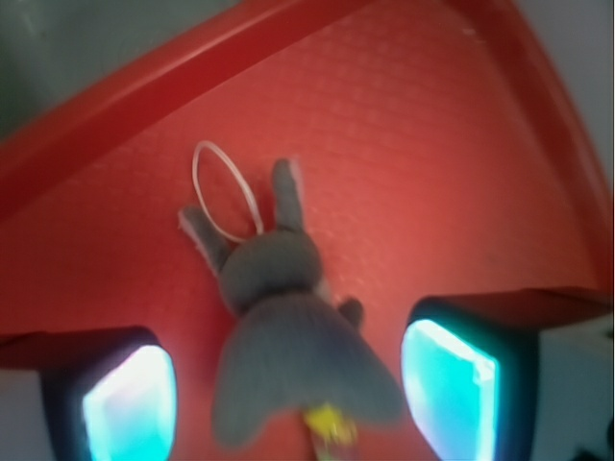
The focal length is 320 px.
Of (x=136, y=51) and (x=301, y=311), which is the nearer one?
(x=301, y=311)

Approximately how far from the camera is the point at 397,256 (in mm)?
138

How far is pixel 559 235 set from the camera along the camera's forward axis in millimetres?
152

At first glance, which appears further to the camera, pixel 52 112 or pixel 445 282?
pixel 445 282

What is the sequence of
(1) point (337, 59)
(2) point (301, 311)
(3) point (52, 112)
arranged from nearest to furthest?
(2) point (301, 311) < (3) point (52, 112) < (1) point (337, 59)

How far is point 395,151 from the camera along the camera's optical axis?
0.138 meters

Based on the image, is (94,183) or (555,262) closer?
(94,183)

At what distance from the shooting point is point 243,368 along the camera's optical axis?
0.081 meters

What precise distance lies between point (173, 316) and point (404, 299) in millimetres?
97

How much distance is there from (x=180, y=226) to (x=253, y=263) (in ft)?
0.137

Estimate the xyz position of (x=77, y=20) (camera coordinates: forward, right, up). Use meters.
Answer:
(0.121, -0.091, 0.090)

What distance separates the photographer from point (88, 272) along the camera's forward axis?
0.119m

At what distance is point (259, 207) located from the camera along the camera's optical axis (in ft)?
0.422

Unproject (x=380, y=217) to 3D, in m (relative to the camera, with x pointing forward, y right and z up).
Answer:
(0.137, 0.038, 0.008)

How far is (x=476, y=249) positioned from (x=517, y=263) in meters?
0.025

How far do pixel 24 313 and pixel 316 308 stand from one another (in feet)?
0.378

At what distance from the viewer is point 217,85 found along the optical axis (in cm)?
12.6

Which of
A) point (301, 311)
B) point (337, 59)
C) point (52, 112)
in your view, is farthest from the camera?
point (337, 59)

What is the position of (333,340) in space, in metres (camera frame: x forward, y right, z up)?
(0.082, 0.011, -0.027)

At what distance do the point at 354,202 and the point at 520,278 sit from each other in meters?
0.093

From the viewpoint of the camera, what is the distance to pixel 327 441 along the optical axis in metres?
0.116

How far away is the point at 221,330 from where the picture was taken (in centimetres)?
12.7

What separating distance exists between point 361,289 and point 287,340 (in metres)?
0.063
